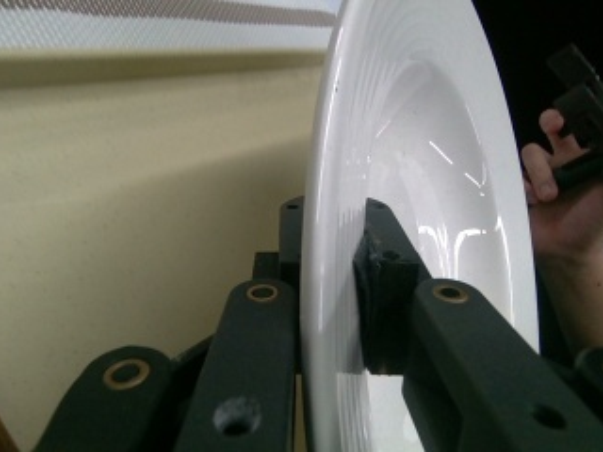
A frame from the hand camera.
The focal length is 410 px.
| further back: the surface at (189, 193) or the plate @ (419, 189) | plate @ (419, 189) |
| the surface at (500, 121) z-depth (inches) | 8 |
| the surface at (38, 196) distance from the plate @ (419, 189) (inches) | 6 |
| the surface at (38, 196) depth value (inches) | 4 |
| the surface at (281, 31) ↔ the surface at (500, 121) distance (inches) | 5 |
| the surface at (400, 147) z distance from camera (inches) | 7 |
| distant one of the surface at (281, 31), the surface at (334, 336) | surface at (281, 31) |
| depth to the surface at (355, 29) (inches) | 3 |
